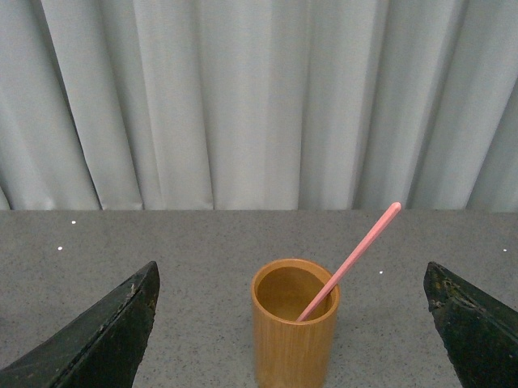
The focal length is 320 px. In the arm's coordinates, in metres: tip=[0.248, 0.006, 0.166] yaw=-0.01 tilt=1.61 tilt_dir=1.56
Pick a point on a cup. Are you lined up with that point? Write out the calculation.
Cup: at (292, 349)
Going straight down, the gripper lands: below the image
Gap right in the image: about 0.016 m
Gap up in the image: about 0.112 m
Image right, in the arm's axes = (cos(yaw), sin(yaw)) = (cos(-0.01), sin(-0.01)) = (1.000, -0.010)
Image up, in the arm's axes = (-sin(yaw), cos(yaw)) = (0.010, 1.000)
Move = gap right * image right + gap up * image up = 0.016 * (1.000, -0.010) + 0.112 * (0.010, 1.000) = (0.017, 0.112) m
Target = tip + move = (0.248, 0.006) + (0.017, 0.112) = (0.265, 0.118) m
Distance to move = sqrt(0.017^2 + 0.112^2) = 0.113 m
Lined up (within 0.02 m)? 0.113 >= 0.02, so no
